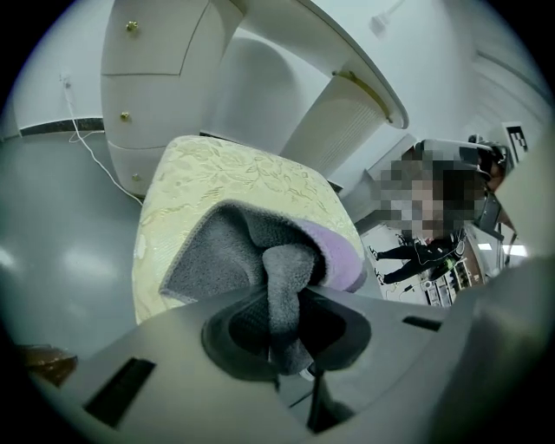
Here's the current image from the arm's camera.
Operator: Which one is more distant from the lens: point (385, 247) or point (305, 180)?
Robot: Point (385, 247).
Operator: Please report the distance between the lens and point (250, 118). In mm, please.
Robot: Approx. 686 millimeters.
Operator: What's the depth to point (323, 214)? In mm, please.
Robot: Approx. 208 millimeters.
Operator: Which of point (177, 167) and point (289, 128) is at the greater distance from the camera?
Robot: Point (289, 128).
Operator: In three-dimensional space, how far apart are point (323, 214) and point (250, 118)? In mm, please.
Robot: Approx. 837 millimeters.
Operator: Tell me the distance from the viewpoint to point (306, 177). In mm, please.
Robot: Approx. 255 millimeters.
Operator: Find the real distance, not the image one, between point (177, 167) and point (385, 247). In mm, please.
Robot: Approx. 3114 millimeters.
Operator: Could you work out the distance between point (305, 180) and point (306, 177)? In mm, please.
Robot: Approx. 17 millimeters.
